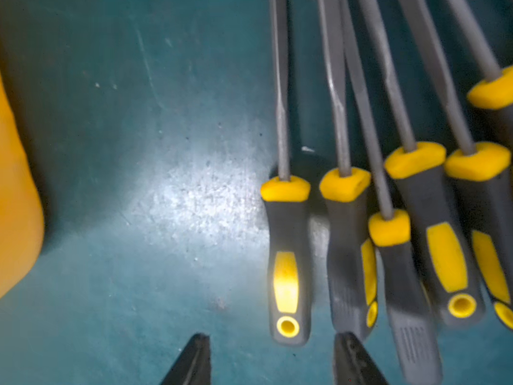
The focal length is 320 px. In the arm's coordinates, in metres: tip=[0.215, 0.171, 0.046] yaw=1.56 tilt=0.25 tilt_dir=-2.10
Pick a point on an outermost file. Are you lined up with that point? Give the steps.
Outermost file: at (284, 261)
Going straight down, the gripper lands at: (271, 306)
Offset right in the image ≈ 0.004 m
Offset up in the image ≈ 0.016 m
Image right, in the arm's axes = (cos(yaw), sin(yaw)) = (cos(1.56), sin(1.56)) = (0.011, 1.000)
Image up, in the arm's axes = (-sin(yaw), cos(yaw)) = (-1.000, 0.011)
Move = offset right × image right + offset up × image up = 0.004 × (0.011, 1.000) + 0.016 × (-1.000, 0.011) = (-0.016, 0.004) m
New position = tip + move = (0.215, 0.171) + (-0.016, 0.004) = (0.199, 0.175) m
Distance to move = √((-0.016)² + 0.004²) = 0.016 m
Lined up (within 0.02 m)? 0.016 < 0.02, so yes
